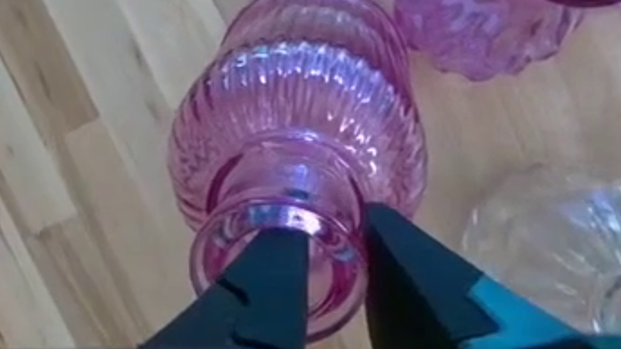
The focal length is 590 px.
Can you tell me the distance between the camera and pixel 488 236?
20.7 cm

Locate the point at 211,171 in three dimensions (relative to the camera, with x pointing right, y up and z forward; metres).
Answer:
(-0.020, 0.001, 0.116)

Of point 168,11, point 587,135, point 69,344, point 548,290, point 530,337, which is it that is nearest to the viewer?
point 530,337

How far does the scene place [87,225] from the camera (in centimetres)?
38.3

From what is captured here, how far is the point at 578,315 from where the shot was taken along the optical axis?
0.166 meters

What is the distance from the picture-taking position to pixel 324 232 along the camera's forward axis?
9.7 centimetres

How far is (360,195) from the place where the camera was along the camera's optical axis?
0.110 metres

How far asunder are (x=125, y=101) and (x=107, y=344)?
163mm

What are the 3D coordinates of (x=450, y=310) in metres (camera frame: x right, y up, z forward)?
(0.016, -0.015, 0.069)

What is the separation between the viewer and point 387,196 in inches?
4.73

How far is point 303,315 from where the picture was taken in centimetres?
7.6

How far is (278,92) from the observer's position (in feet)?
0.385

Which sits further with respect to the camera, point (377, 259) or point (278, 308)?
point (377, 259)

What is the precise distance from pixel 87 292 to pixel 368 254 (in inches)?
13.35

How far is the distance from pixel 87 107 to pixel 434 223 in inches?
9.85

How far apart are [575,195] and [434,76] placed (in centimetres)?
6.5

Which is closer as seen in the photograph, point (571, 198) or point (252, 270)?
point (252, 270)

